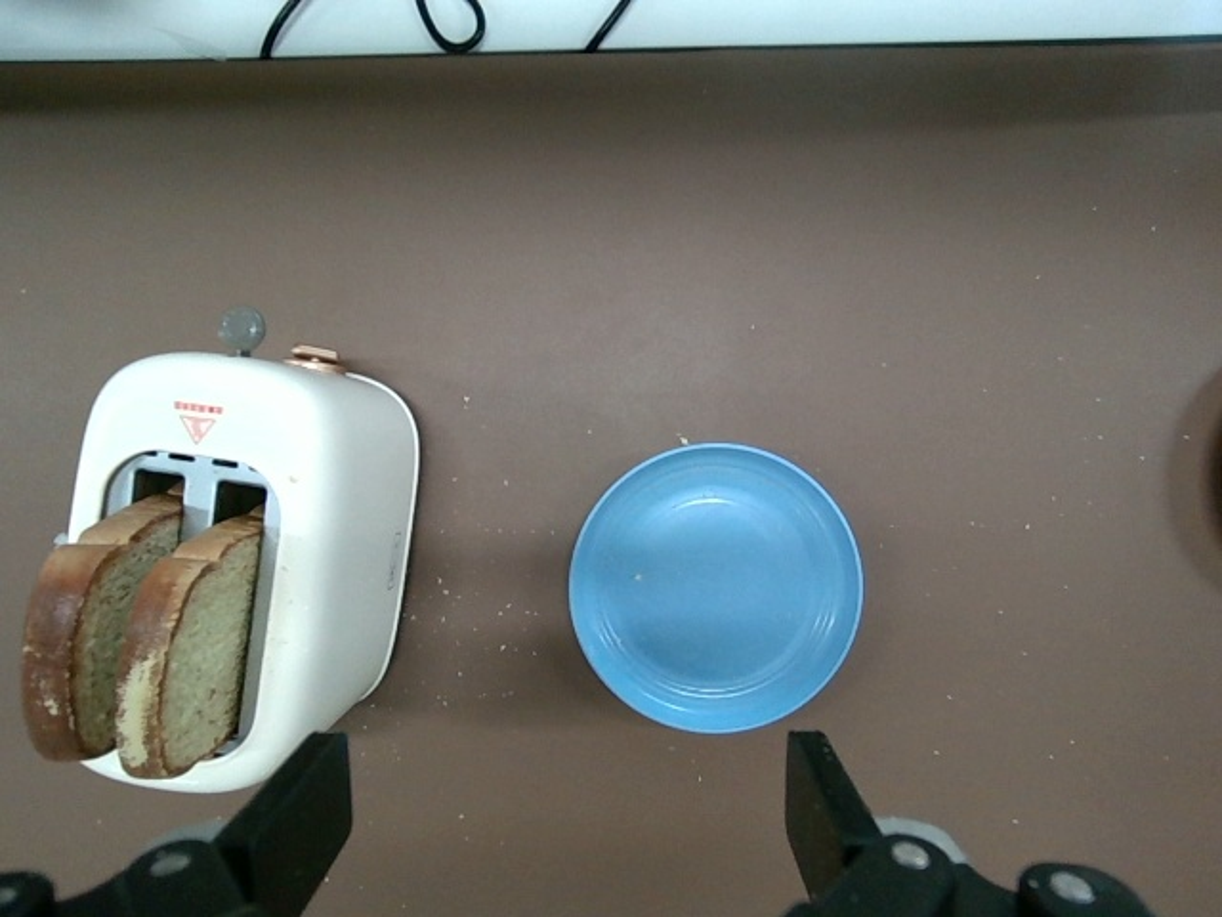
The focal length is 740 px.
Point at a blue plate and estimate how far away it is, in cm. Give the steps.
Position in the image: (715, 574)
Edges: (569, 588), (862, 588)
Size in the image = 862 - 569 = 293 px
True size ≈ 19.8 cm
Depth = focal length × true size / size in the image = 740 × 19.8 / 293 = 50.0 cm
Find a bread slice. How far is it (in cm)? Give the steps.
Position in the image: (79, 612)
Edges: (45, 755), (123, 509)
Size in the image = √((123 - 45)² + (755 - 509)²) = 258 px
True size ≈ 10.5 cm
Depth = focal length × true size / size in the image = 740 × 10.5 / 258 = 30.1 cm
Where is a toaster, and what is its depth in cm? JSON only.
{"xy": [302, 438], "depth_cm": 36.2}
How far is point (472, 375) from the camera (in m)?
0.519
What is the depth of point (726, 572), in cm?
51.8
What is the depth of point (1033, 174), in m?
0.512
